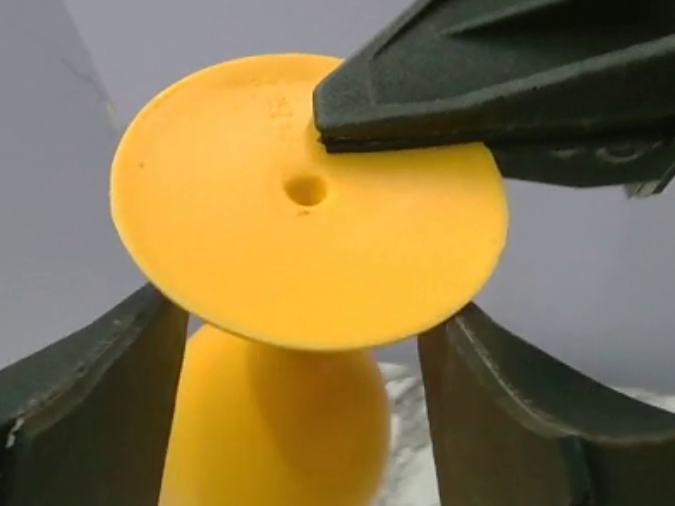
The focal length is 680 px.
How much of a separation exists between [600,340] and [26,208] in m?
0.622

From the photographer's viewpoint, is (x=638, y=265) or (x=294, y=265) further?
(x=638, y=265)

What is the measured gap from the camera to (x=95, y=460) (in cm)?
9.3

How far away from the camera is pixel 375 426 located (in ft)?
0.599

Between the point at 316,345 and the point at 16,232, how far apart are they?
2.261 feet

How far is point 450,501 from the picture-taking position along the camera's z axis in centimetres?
11.3

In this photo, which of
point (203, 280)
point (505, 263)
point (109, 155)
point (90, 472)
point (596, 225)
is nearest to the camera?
point (90, 472)

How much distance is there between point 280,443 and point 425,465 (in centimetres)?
53.5

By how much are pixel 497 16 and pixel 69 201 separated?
2.343 ft

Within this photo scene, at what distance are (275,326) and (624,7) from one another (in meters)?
0.098

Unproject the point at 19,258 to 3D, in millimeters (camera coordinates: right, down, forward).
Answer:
(-339, 5, 714)

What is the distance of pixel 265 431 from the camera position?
16.7 centimetres

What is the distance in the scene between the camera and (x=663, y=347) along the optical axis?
2.214 feet

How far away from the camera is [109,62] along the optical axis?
0.769 m

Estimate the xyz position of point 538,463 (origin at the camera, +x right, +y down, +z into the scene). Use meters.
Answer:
(0.019, 0.020, 0.066)

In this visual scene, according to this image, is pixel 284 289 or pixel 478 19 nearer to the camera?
pixel 284 289

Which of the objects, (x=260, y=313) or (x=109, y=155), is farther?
(x=109, y=155)

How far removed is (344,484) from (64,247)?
66.9 cm

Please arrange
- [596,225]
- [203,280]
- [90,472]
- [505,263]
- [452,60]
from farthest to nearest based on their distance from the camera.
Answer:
[505,263]
[596,225]
[452,60]
[203,280]
[90,472]

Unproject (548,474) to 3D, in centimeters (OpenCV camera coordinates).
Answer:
(1.9, 2.0, 6.3)

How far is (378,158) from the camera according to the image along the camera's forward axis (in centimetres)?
13.3

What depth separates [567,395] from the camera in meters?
0.082

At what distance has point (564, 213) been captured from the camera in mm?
637
